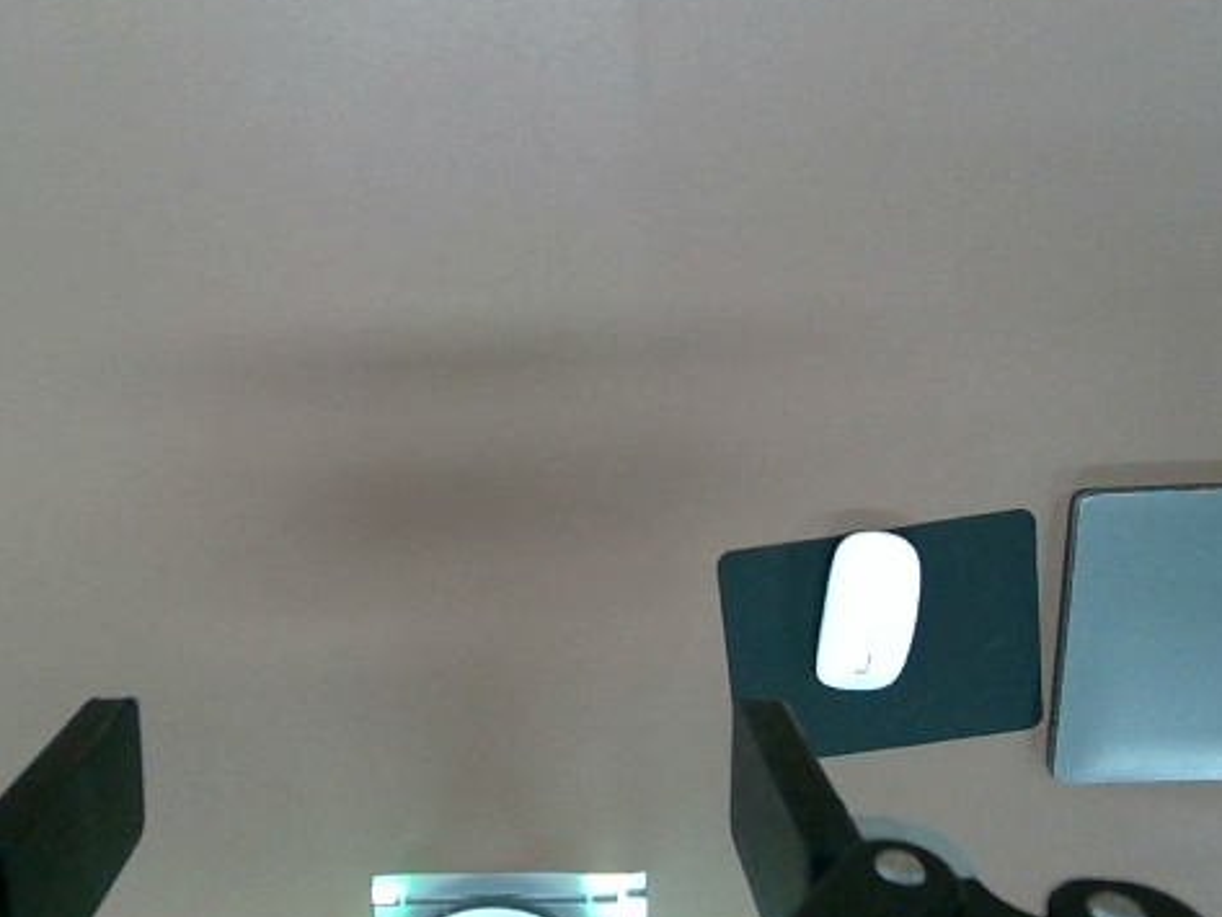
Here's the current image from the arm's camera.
(1) Hey, how wide's the mouse? Give it in metres. Number only.
Solution: 0.059
(2) camera to the mouse distance pls
Give it in metres. Number only.
Solution: 0.642
(3) Tell me how far into the scene the laptop sits, measured from the camera. Give it in metres. Number only.
Solution: 0.649
